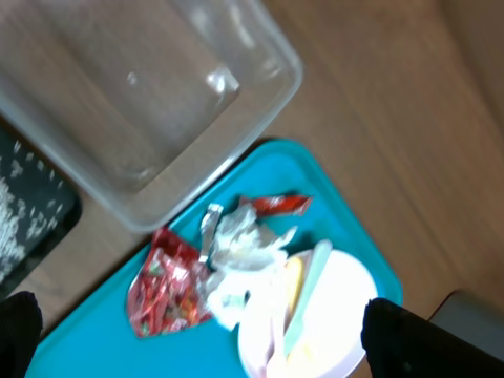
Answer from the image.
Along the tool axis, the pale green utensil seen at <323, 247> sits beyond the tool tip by 242 millimeters.
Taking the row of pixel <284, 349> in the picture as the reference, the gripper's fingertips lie above it.
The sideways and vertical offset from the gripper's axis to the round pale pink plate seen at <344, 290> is 176 millimeters to the right and 223 millimeters down.
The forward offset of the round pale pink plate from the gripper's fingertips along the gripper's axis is 252 millimeters.
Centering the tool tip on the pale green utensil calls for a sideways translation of 135 millimeters to the right.
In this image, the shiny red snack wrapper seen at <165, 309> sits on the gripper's left.
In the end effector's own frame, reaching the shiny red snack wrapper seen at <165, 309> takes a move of 38 millimeters to the left, 188 millimeters down and 186 millimeters forward.
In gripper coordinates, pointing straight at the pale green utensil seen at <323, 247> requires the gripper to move down.
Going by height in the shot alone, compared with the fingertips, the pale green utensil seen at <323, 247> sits higher.
